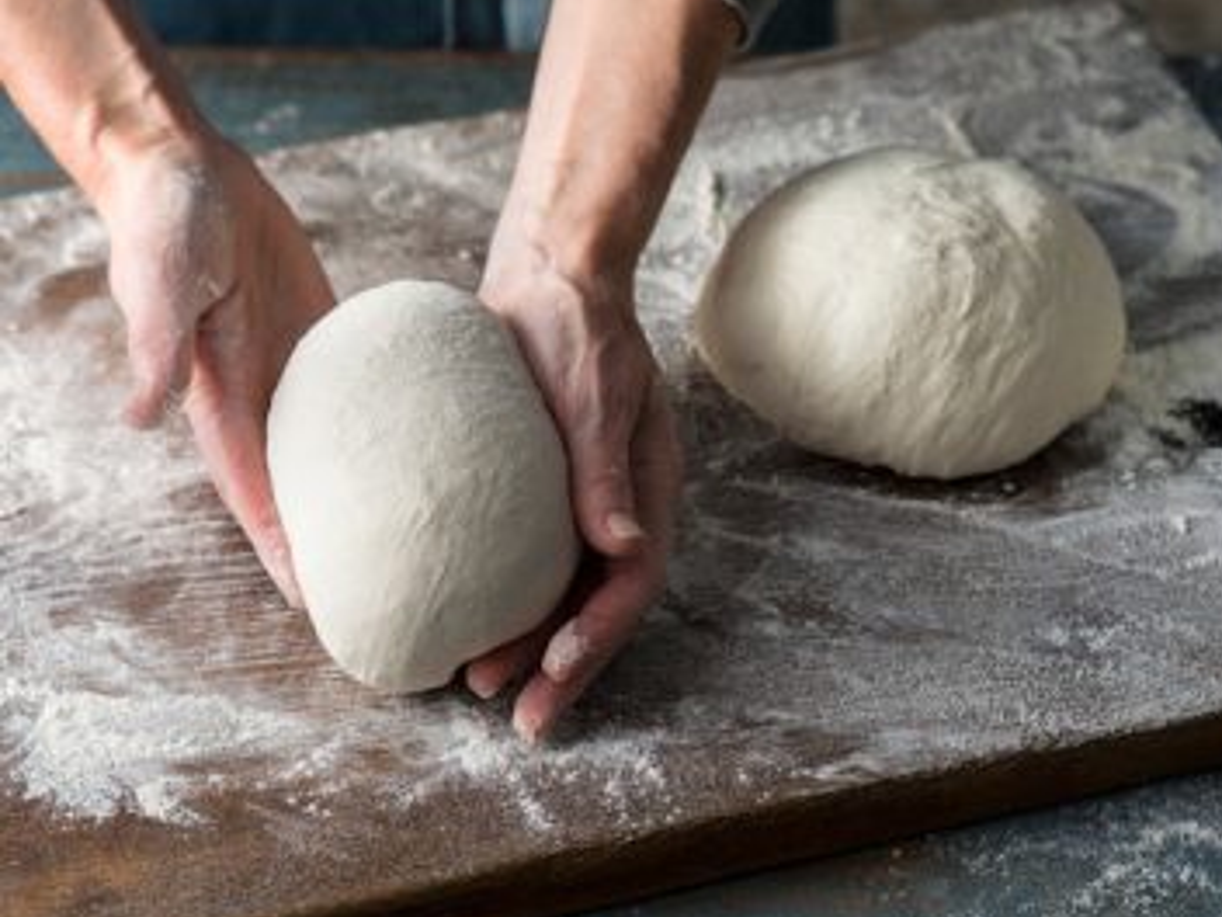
the ball of dough seen at (914, 314) distance to camera: 1.41 m.
nearest pick (the surface at (26, 842), the surface at (407, 220)): The surface at (26, 842).
the surface at (126, 237) depth (from camera): 1.36 m.
the surface at (15, 276) depth from viewpoint: 1.51 m.
